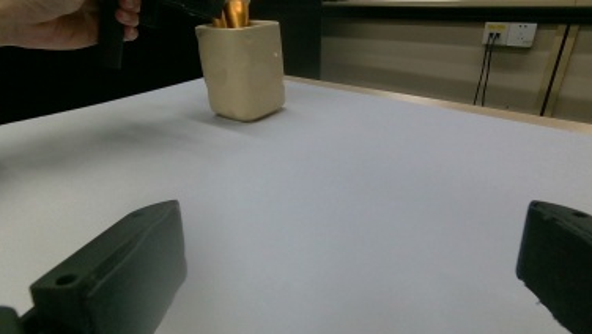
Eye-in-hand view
From the camera, how far is the cup at pixel 243,71? (in millimeters) Digits only.
393
How far should the jaws open to grab the cup at pixel 243,71? (in millimeters) Digits only.
99
